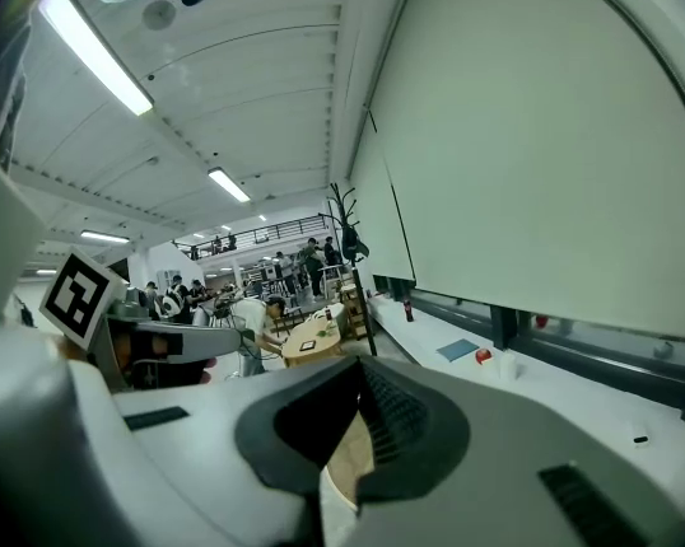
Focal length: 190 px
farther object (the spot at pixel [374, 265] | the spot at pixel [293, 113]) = the spot at pixel [374, 265]
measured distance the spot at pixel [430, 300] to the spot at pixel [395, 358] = 0.71 m
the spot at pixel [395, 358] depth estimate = 1.82 m
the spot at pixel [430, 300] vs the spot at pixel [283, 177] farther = the spot at pixel [283, 177]
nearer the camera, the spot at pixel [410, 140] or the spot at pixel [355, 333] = the spot at pixel [410, 140]
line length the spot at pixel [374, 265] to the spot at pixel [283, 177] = 2.32 m
